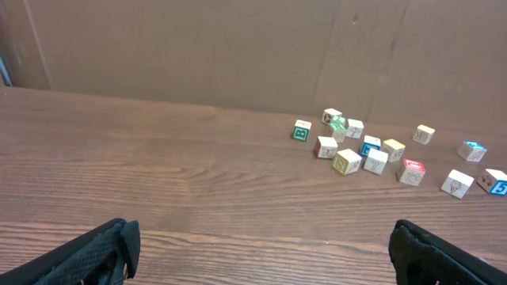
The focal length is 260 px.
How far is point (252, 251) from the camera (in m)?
0.283
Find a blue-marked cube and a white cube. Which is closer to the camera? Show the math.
Blue-marked cube: at (372, 142), depth ≈ 48.3 cm
White cube: at (458, 182), depth ≈ 40.4 cm
Comparison: 40.4 < 48.3
Closer: white cube
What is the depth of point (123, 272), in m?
0.087
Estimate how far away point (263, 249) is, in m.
0.287
